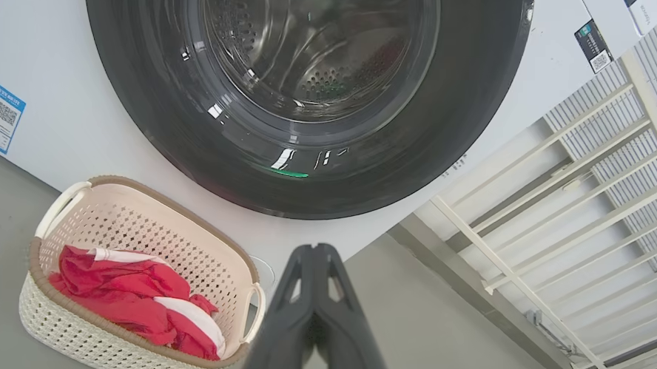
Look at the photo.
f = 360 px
the depth at the point at (x=587, y=270)? No need to be exact.
Answer: 1.76 m
What's the z-distance of the point at (x=101, y=357) from the camera? No need to be exact.
Answer: 0.38 m
Pick the farther one: the point at (x=244, y=237) or the point at (x=441, y=16).
Answer: the point at (x=244, y=237)
What's the range from the camera to the point at (x=425, y=64)? No need to be exact.
Answer: 0.43 m
What's the camera depth reading for the point at (x=109, y=79)? No need to be exact.
Answer: 0.41 m
distance camera the point at (x=284, y=31)
No need to be exact.
Answer: 0.45 m
dist the point at (x=109, y=79) to the point at (x=425, y=64)? No need to be exact.
Answer: 0.36 m
